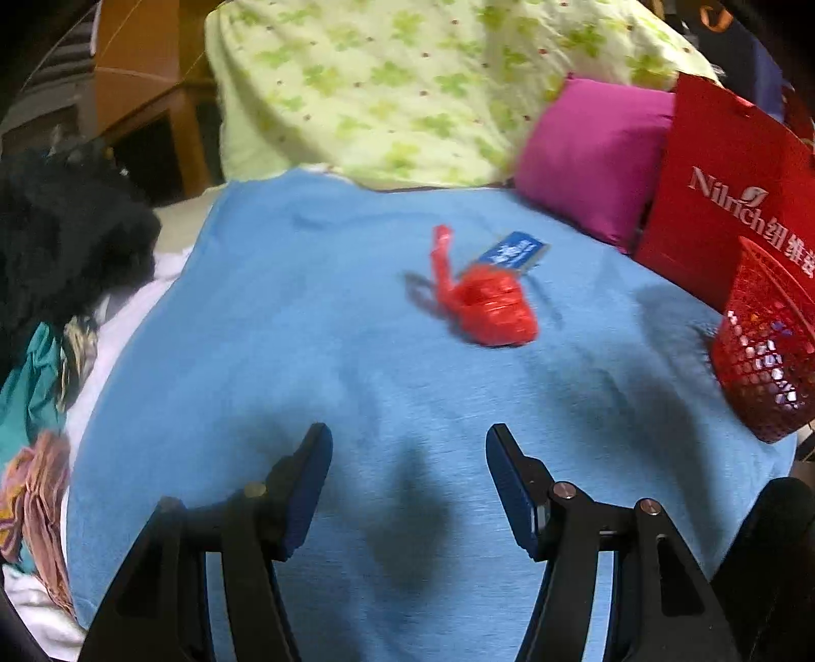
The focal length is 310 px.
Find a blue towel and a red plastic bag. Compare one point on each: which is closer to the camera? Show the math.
Blue towel: at (298, 313), depth ≈ 31.2 cm
Red plastic bag: at (490, 309), depth ≈ 23.4 cm
Comparison: 23.4 < 31.2
Closer: red plastic bag
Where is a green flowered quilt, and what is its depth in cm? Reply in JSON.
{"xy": [395, 92], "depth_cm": 68.7}
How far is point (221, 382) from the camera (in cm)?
24.7
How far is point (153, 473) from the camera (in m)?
0.177
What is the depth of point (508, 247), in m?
0.312
